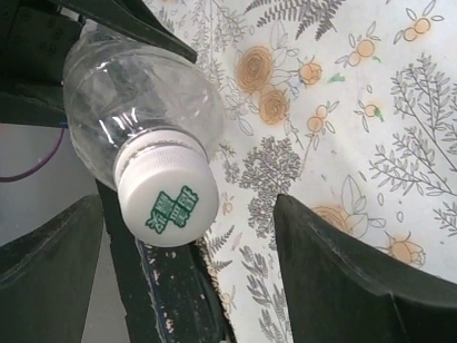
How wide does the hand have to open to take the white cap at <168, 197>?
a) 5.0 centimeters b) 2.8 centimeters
b
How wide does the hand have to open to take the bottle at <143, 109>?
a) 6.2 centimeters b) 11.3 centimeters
a
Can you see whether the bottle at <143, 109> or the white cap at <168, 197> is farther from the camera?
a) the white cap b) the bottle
b
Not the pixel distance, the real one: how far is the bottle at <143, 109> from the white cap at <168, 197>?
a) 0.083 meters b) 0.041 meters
b
